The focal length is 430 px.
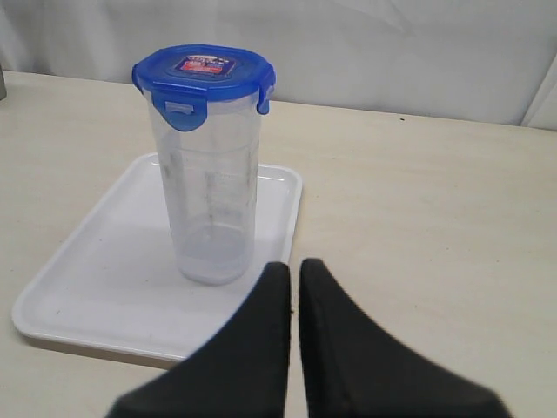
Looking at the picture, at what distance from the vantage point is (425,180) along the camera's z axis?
0.522 meters

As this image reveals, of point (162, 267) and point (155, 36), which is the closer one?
point (162, 267)

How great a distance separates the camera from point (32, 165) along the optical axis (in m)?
0.506

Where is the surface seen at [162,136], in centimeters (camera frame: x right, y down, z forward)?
(-7.6, -3.6, 28.2)

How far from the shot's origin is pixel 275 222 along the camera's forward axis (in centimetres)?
43.8

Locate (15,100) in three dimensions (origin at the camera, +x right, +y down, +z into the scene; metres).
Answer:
(-0.397, -0.138, 0.655)

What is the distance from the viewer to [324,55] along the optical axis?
2.143ft

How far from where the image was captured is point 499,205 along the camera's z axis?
0.485 m

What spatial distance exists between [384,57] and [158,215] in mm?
411

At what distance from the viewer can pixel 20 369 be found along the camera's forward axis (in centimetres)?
29.6

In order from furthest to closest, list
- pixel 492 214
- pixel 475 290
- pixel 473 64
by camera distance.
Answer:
pixel 473 64 > pixel 492 214 > pixel 475 290

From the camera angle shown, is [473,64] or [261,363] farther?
[473,64]

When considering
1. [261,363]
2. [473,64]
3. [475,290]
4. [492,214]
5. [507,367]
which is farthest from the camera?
[473,64]

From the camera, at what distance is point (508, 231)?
44.8 centimetres

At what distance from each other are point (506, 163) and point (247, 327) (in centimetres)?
57.7

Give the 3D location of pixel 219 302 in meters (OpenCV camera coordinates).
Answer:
(-0.047, 0.090, 0.350)

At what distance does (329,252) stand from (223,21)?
418 mm

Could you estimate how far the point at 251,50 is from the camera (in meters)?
0.667

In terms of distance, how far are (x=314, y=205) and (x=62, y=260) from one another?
249 mm

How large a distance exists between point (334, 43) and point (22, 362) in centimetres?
54.7

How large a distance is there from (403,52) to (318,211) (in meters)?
0.316

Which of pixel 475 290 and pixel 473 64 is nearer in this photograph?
pixel 475 290

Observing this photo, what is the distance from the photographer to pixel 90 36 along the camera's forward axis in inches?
27.48
